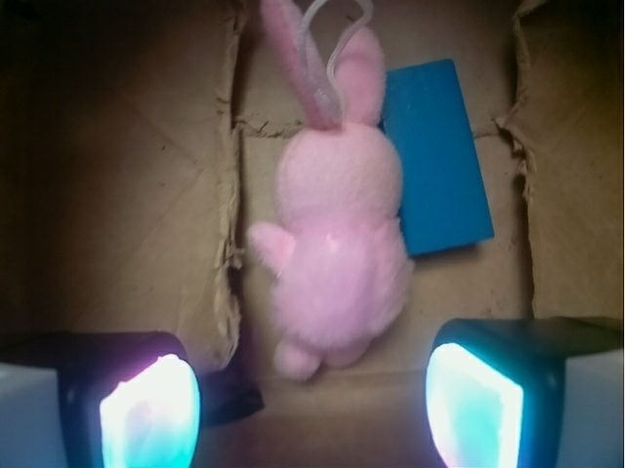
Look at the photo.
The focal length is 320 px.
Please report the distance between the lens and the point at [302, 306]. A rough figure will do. Approx. 9 cm.
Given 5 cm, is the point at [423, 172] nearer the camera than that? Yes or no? No.
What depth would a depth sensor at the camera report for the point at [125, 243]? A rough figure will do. Approx. 11 cm.
